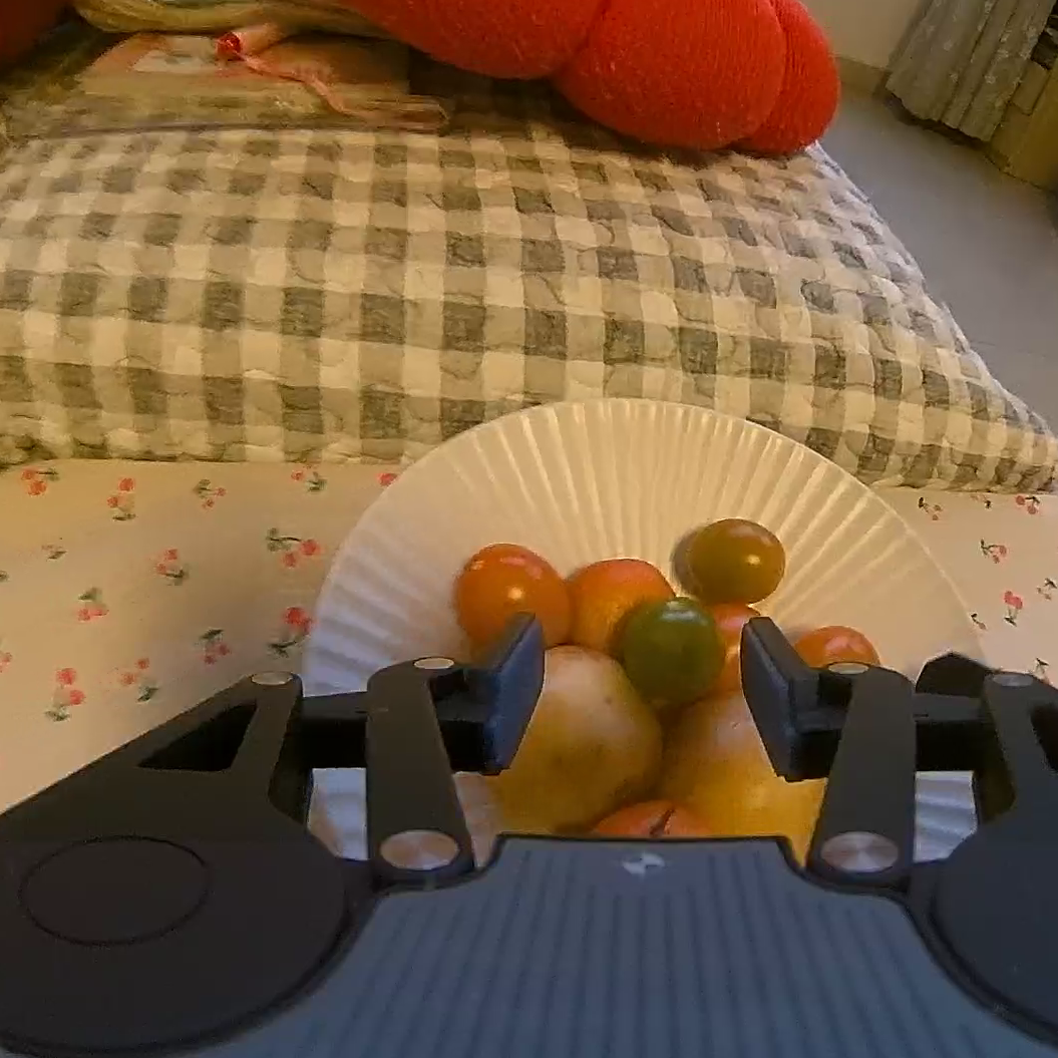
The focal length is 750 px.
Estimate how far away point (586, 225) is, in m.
0.298
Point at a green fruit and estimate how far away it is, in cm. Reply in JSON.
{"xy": [672, 651], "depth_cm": 19.8}
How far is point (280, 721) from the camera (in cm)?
8.0
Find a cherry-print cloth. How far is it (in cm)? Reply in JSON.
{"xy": [48, 610], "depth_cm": 19.4}
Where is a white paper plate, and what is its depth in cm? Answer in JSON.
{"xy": [583, 483], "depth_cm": 25.1}
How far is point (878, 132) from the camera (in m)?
1.843
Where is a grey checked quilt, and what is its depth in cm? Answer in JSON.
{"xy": [153, 280], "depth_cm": 22.5}
